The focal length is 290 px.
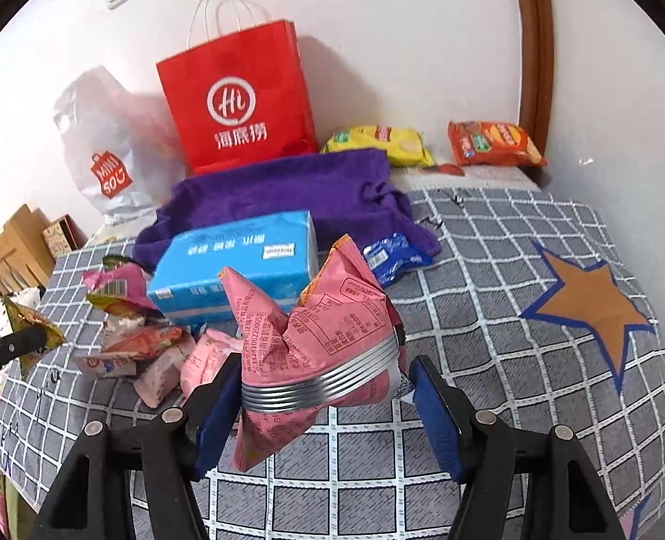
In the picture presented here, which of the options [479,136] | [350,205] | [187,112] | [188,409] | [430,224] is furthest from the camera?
[479,136]

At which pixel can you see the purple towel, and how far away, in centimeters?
[286, 190], 42.7 centimeters

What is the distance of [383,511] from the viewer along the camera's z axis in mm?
130

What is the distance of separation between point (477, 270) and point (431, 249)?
5.3 centimetres

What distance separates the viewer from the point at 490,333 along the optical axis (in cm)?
20.6

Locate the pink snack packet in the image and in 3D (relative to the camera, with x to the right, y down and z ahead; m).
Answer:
[324,340], at (-0.003, 0.023, 0.090)

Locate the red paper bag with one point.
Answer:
(239,101)

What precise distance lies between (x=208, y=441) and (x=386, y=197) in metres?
0.296

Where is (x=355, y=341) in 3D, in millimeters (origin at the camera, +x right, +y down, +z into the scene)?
(8, 24, 93)

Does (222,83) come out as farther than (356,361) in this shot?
Yes

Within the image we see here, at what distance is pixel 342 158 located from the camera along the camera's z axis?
44.3 centimetres

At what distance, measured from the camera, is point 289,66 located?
0.349 meters

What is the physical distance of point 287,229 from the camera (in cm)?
25.3

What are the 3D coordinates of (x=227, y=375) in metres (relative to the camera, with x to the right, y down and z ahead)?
(-0.036, 0.036, 0.089)

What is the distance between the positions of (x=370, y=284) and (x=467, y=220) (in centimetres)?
26.5

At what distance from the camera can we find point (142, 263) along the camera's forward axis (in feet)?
1.088

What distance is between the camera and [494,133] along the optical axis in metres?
0.450

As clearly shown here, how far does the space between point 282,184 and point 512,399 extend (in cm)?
41.9

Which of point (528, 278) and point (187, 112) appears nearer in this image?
point (528, 278)

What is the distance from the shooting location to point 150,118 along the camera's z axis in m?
0.412

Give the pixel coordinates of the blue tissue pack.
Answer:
(239, 261)
